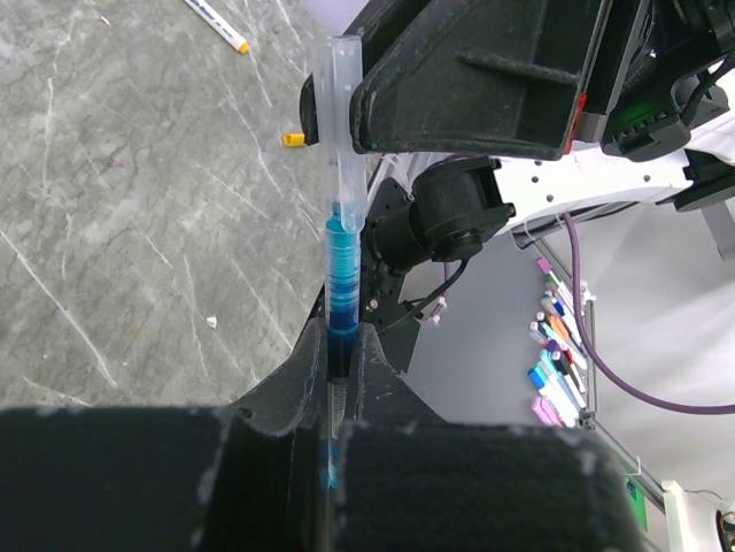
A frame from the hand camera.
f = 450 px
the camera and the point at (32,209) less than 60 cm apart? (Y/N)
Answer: Y
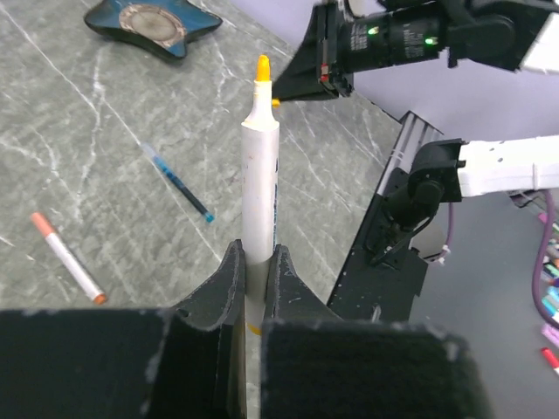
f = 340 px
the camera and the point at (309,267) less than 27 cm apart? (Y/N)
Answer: N
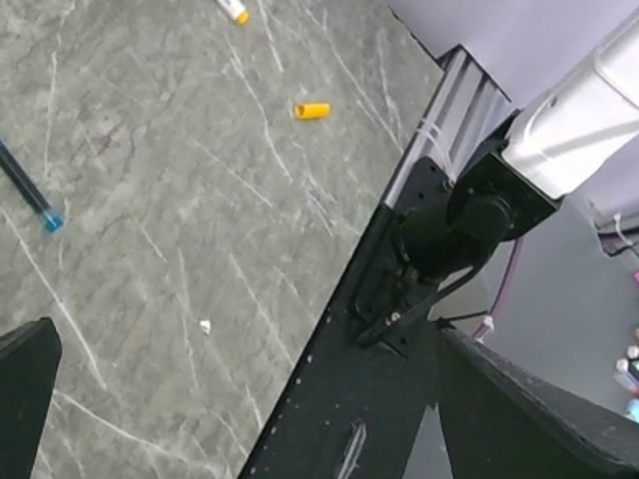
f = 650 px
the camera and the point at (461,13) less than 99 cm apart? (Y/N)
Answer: Y
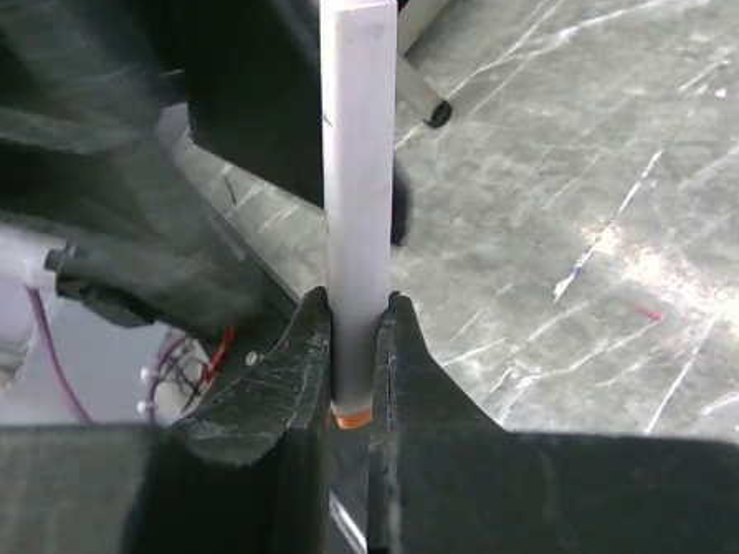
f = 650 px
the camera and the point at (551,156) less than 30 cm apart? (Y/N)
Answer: N
